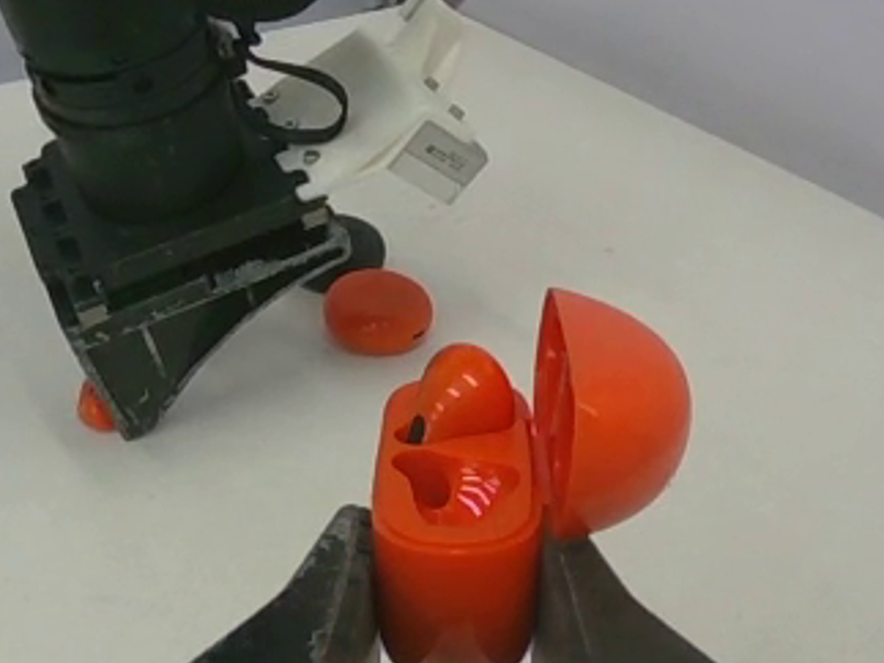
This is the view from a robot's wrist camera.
Question: How wide does the red disc at x=373, y=310 measure? Reply in plain English.
Answer: Edge to edge, the red disc at x=373, y=310 spans 4.7 centimeters.

Question: how far away is the red disc at x=373, y=310 from the camera in this shot
Reply in plain English.
Answer: The red disc at x=373, y=310 appears at a camera distance of 47.1 centimeters.

